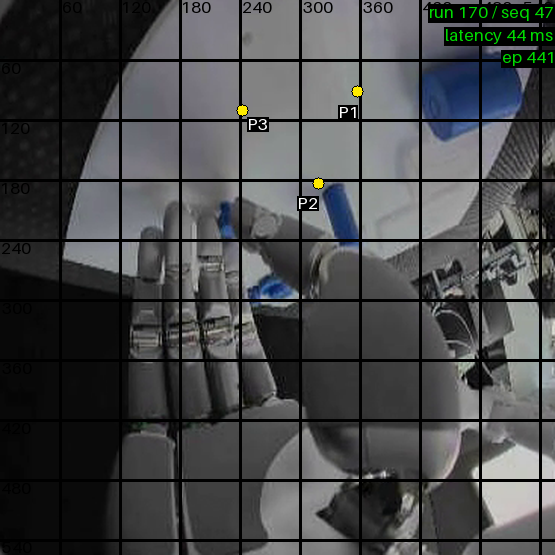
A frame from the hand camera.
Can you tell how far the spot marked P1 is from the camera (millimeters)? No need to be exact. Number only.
85
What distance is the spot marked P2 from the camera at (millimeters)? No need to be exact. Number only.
142
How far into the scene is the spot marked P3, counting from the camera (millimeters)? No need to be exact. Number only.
86
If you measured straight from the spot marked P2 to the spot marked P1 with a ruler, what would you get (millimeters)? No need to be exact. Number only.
62
